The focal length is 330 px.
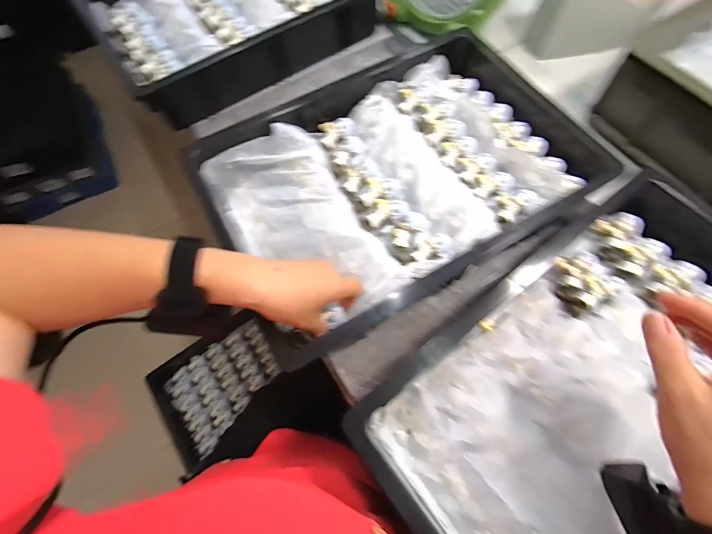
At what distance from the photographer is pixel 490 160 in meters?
0.431

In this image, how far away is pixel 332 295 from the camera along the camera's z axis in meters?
0.309

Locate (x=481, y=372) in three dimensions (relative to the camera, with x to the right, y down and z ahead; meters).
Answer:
(0.133, 0.112, 0.350)

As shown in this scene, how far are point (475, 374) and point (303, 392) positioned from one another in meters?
0.258

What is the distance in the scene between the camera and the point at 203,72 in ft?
1.511

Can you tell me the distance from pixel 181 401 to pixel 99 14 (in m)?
0.968

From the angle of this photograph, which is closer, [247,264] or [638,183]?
[247,264]

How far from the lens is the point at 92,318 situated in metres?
0.241

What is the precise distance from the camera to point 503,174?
0.424 m

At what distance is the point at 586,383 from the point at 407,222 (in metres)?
0.262

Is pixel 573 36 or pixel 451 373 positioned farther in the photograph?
pixel 573 36

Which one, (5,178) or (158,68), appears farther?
(5,178)

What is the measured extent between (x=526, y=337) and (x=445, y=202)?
18.4cm

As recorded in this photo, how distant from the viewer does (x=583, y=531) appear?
0.982ft

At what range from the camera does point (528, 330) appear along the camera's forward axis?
14.80 inches

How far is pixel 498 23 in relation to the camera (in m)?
0.584

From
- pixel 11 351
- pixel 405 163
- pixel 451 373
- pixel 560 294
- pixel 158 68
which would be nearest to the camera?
pixel 11 351

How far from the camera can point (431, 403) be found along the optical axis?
34.3 centimetres

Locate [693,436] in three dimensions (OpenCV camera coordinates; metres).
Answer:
(0.223, 0.112, 0.218)

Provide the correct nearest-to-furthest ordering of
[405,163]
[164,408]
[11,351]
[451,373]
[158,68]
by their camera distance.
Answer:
[11,351], [451,373], [405,163], [158,68], [164,408]

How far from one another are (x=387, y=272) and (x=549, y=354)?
0.203m

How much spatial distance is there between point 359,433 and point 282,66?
0.551m

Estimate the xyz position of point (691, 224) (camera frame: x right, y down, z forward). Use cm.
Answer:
(39.5, -5.0, 38.8)
